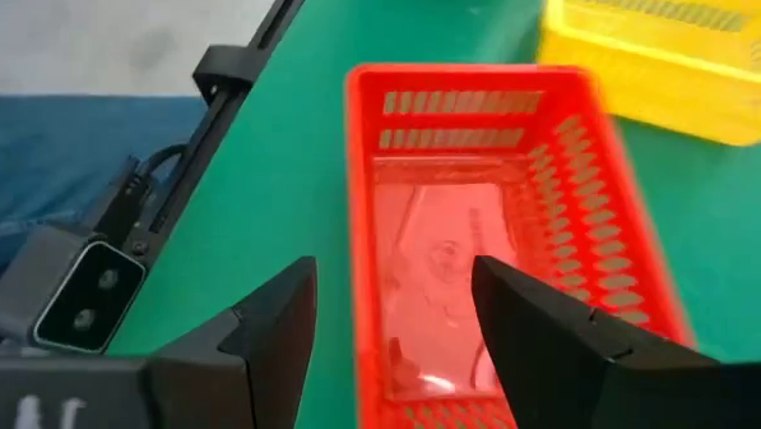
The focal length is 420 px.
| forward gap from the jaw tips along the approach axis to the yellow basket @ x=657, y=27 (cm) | 20.3 |
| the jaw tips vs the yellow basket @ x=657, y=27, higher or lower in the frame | lower |
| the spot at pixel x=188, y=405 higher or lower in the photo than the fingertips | lower |
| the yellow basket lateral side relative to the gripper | right |
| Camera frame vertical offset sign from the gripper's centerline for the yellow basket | up |
